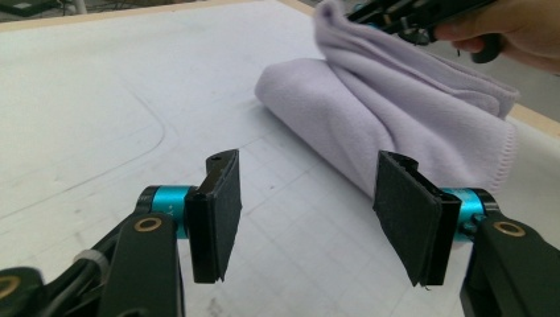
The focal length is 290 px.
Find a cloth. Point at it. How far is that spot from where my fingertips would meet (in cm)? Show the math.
Where the fingertips would meet: at (304, 177), depth ≈ 11.4 cm
Cloth: at (383, 97), depth ≈ 21.3 cm
Ahead = object depth - fingertip depth = 21.3 - 11.4 = 9.9 cm
Right of the fingertips ≈ 6.7 cm
Down from the fingertips ≈ -5.3 cm
Total distance = sqrt(ahead^2 + right^2 + down^2) = sqrt(9.9^2 + 6.7^2 + (-5.3)^2) = 13.1 cm
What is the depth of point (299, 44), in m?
0.379
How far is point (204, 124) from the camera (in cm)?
23.3
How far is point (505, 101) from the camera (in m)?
0.209
